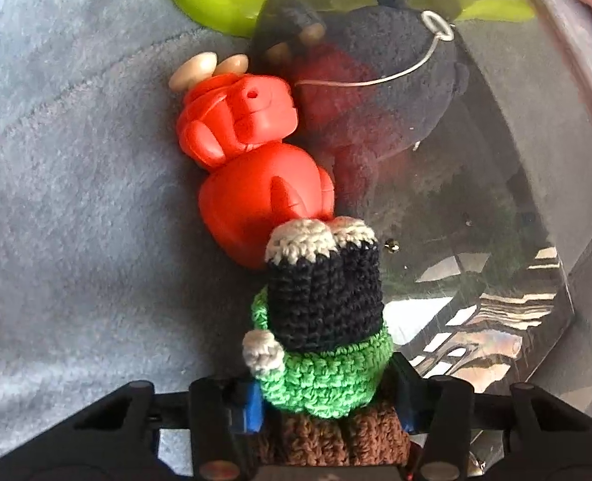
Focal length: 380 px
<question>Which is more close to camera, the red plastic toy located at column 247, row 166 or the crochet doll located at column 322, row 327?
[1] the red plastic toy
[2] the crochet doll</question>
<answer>[2]</answer>
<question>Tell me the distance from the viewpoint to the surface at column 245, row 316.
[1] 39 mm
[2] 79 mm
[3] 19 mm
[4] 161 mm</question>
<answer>[4]</answer>
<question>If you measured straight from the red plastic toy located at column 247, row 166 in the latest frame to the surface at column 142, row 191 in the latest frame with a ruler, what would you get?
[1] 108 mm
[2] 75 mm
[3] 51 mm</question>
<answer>[3]</answer>
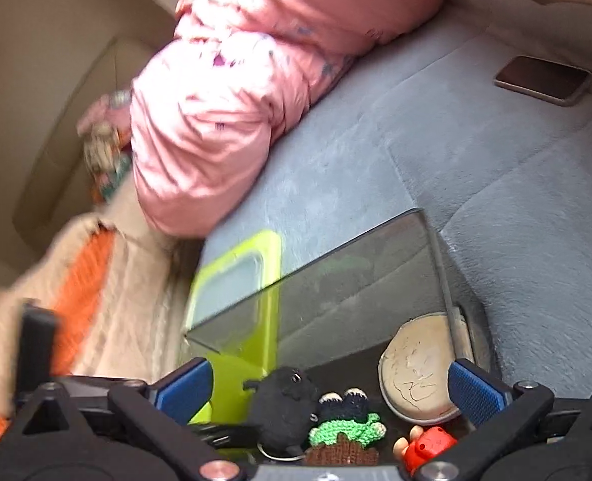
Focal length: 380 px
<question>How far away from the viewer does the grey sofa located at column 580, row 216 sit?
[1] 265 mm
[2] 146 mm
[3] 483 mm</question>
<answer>[1]</answer>
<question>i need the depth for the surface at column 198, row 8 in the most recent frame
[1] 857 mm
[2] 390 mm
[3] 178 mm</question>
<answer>[1]</answer>
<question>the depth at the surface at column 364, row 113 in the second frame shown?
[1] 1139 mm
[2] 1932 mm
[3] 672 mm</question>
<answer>[3]</answer>
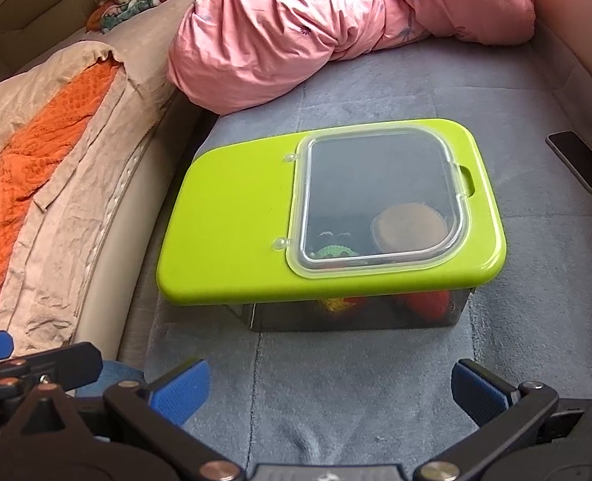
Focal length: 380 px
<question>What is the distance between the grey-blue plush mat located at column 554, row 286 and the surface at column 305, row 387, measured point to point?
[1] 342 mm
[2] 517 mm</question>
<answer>[1]</answer>
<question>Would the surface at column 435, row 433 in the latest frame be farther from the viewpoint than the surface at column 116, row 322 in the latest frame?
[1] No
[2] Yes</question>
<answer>[1]</answer>
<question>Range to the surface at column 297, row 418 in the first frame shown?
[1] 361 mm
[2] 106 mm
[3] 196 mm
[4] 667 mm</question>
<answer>[2]</answer>
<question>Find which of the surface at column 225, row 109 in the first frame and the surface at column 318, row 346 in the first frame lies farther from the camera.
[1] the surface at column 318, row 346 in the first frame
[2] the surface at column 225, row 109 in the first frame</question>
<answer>[2]</answer>
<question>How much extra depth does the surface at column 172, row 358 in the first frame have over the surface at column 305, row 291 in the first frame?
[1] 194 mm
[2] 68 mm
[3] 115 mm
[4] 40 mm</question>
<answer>[4]</answer>
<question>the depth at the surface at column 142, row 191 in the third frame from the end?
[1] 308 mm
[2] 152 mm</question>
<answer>[2]</answer>
